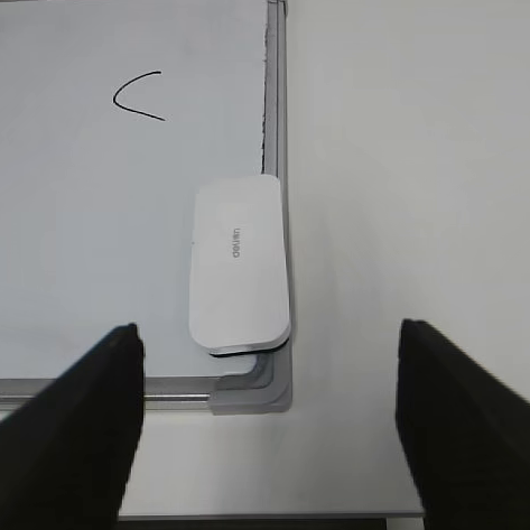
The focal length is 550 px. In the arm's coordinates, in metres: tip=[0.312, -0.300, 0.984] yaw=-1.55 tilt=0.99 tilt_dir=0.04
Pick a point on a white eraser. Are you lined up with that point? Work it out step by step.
White eraser: at (240, 315)
Spot straight below the gripper: (277, 500)
Error right in the image ≈ -0.018 m
Error up in the image ≈ 0.092 m
Image right, in the arm's axes = (cos(yaw), sin(yaw)) = (cos(-1.55), sin(-1.55)) = (0.021, -1.000)
Image up, in the arm's axes = (-sin(yaw), cos(yaw)) = (1.000, 0.021)
Move = error right × image right + error up × image up = -0.018 × (0.021, -1.000) + 0.092 × (1.000, 0.021) = (0.092, 0.020) m
Goal = tip + move = (0.312, -0.300) + (0.092, 0.020) = (0.404, -0.280) m
Length of the move = √(0.092² + 0.020²) = 0.094 m
Lined up (within 0.02 m)? 0.094 ≥ 0.02, so no
